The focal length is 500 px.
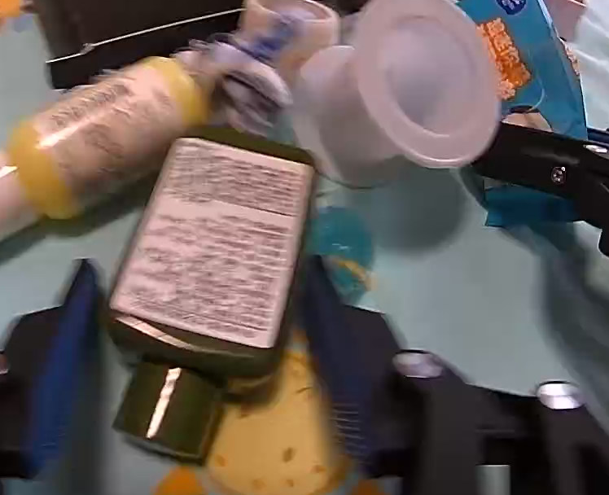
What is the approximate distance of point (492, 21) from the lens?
6.42 inches

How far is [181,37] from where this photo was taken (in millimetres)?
156

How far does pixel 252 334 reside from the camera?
10.3 cm

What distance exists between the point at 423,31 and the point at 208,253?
81 millimetres

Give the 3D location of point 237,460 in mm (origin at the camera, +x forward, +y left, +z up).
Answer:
(111, 13, -51)

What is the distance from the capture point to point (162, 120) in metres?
0.126

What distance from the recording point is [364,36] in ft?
0.377

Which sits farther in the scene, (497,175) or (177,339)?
(497,175)

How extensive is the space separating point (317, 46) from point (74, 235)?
0.316ft

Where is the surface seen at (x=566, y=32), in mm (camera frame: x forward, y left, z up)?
(226, -147, 103)

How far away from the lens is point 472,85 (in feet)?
0.426

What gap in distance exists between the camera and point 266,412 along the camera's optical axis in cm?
11.8

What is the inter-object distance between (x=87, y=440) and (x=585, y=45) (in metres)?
0.283

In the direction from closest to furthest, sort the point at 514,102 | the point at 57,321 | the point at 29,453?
the point at 29,453, the point at 57,321, the point at 514,102

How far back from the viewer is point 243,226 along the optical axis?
0.377ft

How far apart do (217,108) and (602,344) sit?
145mm

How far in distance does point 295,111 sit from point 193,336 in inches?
3.07

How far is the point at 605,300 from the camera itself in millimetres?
152

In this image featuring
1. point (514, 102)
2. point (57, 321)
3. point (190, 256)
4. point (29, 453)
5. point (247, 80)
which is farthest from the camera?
point (514, 102)

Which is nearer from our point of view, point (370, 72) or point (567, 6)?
point (370, 72)

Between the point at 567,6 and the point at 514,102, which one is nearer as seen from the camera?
the point at 514,102

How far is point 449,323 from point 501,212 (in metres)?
0.047

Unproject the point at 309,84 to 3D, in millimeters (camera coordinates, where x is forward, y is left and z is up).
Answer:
(141, -2, 47)
